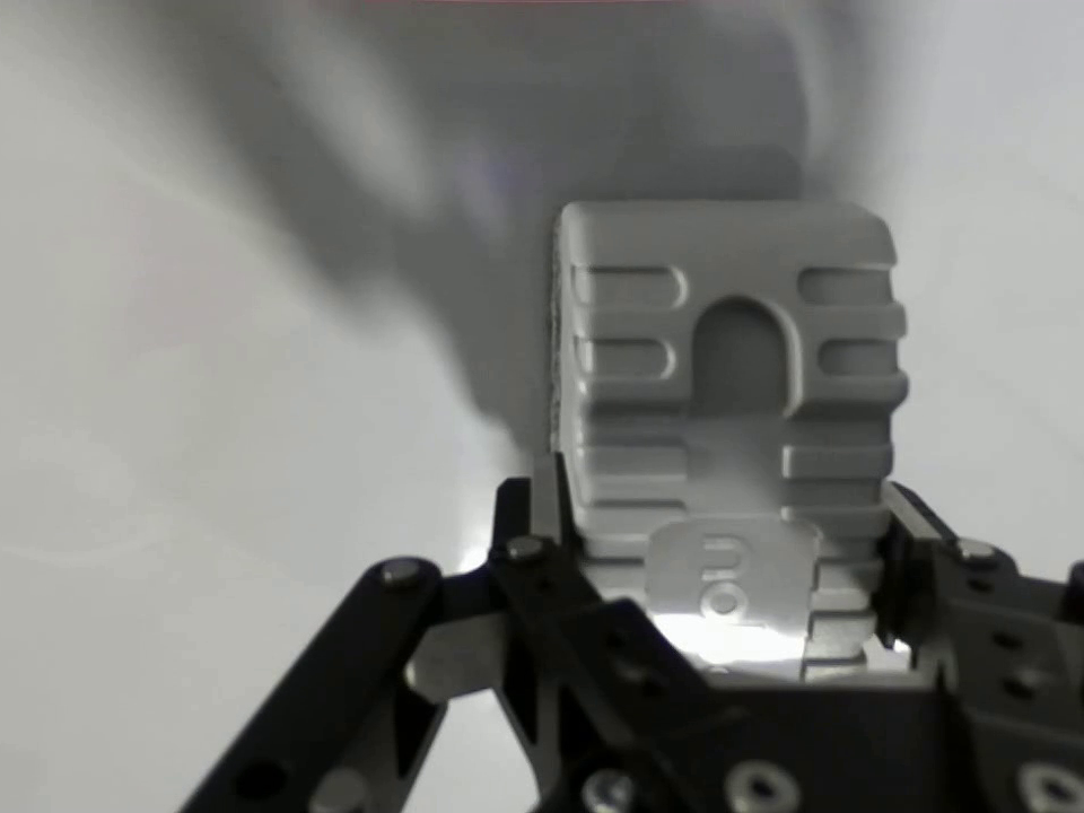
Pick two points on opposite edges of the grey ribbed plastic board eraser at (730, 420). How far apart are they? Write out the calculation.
Physical span ≈ 7.7 cm
Opposite edges: (730, 202), (730, 648)
Span in the image = 648 − 202 = 446 px
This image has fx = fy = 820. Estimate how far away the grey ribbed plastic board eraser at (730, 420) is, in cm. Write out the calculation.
Depth = focal length × physical span / span in the image = 820 × 7.7 / 446 = 14.2 cm
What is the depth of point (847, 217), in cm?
13.7
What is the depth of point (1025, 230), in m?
0.181
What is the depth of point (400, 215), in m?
0.165
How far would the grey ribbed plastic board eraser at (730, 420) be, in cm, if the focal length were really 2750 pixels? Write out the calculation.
Depth = focal length × physical span / span in the image = 2750 × 7.7 / 446 = 47.5 cm
